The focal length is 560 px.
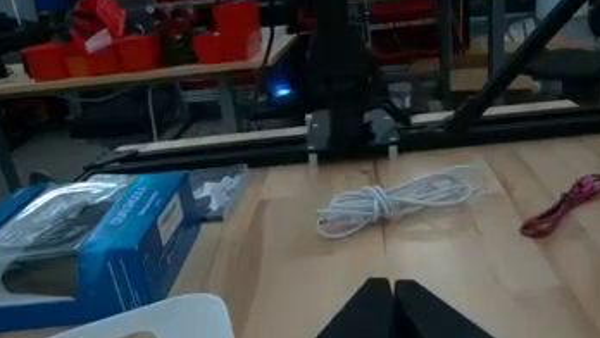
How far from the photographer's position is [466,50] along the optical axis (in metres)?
3.60

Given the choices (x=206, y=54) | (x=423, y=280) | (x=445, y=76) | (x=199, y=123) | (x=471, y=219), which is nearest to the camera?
(x=423, y=280)

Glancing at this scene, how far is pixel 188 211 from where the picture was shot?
57.9cm

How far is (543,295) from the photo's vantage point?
407 mm

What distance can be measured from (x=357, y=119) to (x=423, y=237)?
26.9 centimetres

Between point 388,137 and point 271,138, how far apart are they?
17.9 centimetres

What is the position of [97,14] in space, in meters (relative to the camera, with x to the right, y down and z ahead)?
(-0.789, -0.601, 2.319)

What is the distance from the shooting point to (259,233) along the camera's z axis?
1.904ft

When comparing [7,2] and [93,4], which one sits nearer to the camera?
[93,4]

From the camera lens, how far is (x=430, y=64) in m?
3.58

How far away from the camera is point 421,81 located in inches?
136.95

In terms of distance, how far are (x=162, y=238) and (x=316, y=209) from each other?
0.607 ft

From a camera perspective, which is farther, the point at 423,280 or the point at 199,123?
the point at 199,123

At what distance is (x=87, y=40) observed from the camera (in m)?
2.29

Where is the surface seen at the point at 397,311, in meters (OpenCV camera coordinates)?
(0.016, 0.024, 0.091)

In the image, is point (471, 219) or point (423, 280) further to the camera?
point (471, 219)

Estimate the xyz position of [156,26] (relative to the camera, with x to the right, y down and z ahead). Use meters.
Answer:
(-0.560, -0.555, 2.305)

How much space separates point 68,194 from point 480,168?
1.508 ft

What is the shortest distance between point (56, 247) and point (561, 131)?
62.2 centimetres

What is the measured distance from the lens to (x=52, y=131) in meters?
4.10

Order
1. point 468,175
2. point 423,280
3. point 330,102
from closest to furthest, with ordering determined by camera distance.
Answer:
point 423,280
point 468,175
point 330,102

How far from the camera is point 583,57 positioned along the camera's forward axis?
2.35 metres

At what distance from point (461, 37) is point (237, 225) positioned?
3.26 meters
